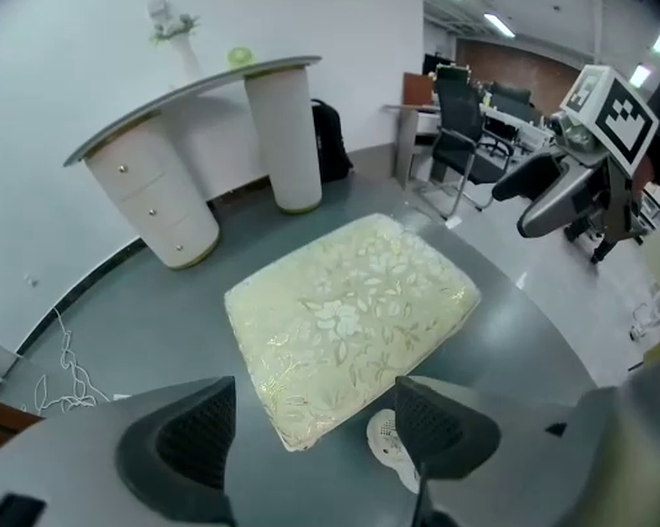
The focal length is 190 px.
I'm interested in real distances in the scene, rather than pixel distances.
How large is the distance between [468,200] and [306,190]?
1725mm

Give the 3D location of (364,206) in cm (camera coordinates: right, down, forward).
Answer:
(21.9, -36.1, 120.6)

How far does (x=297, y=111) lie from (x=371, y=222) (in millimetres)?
766

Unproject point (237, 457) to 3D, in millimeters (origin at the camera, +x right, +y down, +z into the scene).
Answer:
(-288, 613, 401)

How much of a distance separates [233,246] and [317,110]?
0.994 meters

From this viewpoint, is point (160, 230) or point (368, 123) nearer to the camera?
point (160, 230)

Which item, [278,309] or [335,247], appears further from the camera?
[335,247]

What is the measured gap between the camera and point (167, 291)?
85.2cm

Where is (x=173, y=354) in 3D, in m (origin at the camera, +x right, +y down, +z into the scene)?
(-0.665, 0.377, 0.628)

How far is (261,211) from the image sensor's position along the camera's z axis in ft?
4.064

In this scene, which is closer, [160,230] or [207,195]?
[160,230]

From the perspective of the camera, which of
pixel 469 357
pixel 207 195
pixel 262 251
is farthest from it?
pixel 207 195

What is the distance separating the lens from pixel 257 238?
1.060 metres

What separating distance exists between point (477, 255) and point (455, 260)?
15.6 centimetres

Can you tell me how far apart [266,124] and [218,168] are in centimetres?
59.1

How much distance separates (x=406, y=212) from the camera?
1.148 m

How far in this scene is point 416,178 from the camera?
196.9 cm

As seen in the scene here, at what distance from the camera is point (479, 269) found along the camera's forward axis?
0.858 meters

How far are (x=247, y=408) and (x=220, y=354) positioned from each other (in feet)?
0.776

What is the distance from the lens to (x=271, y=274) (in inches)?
12.56

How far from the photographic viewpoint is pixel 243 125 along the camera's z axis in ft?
3.570

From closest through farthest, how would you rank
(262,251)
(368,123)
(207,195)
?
(262,251) < (207,195) < (368,123)

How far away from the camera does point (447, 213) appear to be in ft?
5.464
